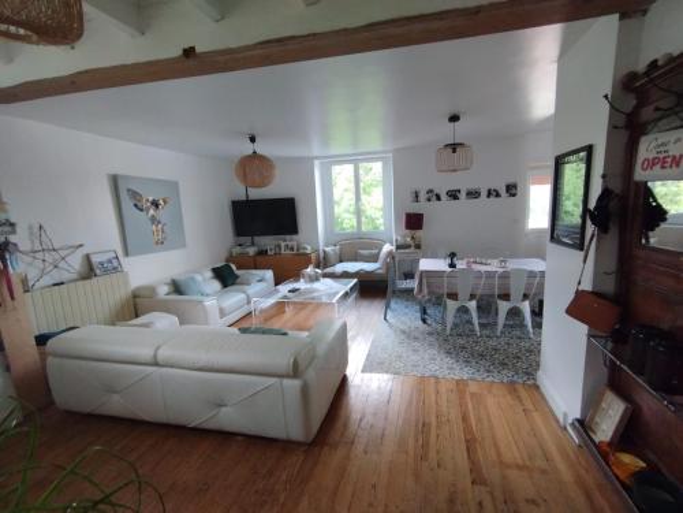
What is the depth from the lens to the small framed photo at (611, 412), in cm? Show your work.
Edges: (621, 397), (595, 442)
True span parallel to the image plane ~ 27.6 cm
Apparent span = sqrt((621 - 595)**2 + (442 - 397)**2) = 52 px
Focal length ~ 330 px
Depth = focal length * true span / apparent span = 330 * 27.6 / 52 = 175.2 cm
